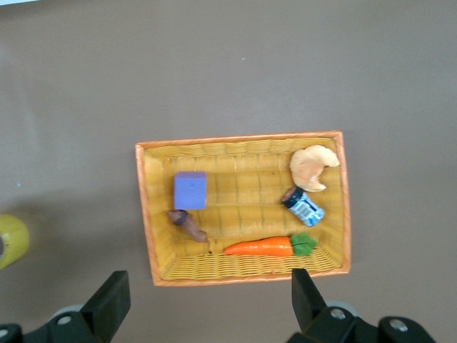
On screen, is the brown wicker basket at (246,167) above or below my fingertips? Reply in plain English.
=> In the image, the brown wicker basket at (246,167) is above the fingertips.
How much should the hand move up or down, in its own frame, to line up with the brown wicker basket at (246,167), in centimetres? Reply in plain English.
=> 2.1 centimeters up.
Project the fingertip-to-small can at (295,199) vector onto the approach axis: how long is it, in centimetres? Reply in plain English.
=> 38.4 centimeters from the fingertips.
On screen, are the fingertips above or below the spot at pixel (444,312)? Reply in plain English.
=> The fingertips appear above the spot at pixel (444,312) in the photo.
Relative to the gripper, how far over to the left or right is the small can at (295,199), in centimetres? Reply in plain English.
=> Close to 14.6 centimeters right.
